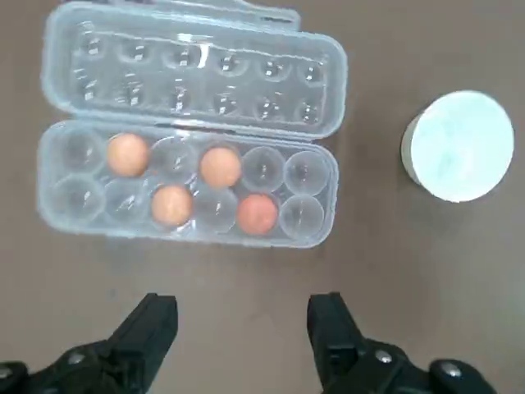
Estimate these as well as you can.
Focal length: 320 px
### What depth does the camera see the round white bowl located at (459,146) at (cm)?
34 cm

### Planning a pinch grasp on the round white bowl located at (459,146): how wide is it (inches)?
5 in

